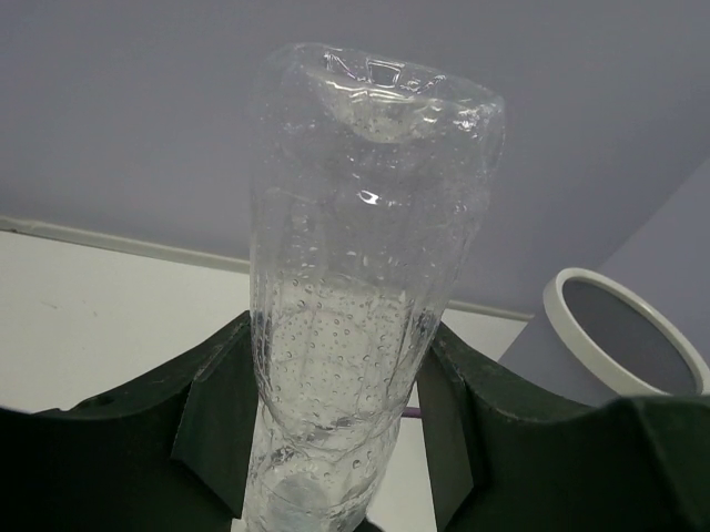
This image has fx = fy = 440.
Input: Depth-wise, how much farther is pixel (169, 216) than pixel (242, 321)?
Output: The camera's distance to pixel (169, 216) is greater than its distance to pixel (242, 321) by 58.2 cm.
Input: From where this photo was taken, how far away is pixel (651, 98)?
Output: Seen from the camera, pixel (651, 98) lies at a depth of 72.3 cm.
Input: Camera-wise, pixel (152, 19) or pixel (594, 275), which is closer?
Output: From the camera's viewpoint, the closer of pixel (152, 19) and pixel (594, 275) is pixel (152, 19).
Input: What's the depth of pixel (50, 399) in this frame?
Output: Pixel (50, 399) is at a depth of 49.8 cm.
